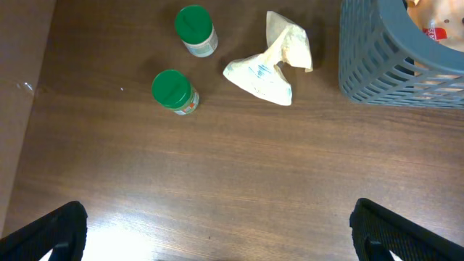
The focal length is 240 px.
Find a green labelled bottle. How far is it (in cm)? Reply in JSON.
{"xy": [175, 93], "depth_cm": 41.0}
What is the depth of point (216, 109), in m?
0.482
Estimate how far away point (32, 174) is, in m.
0.519
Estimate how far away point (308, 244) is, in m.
0.425
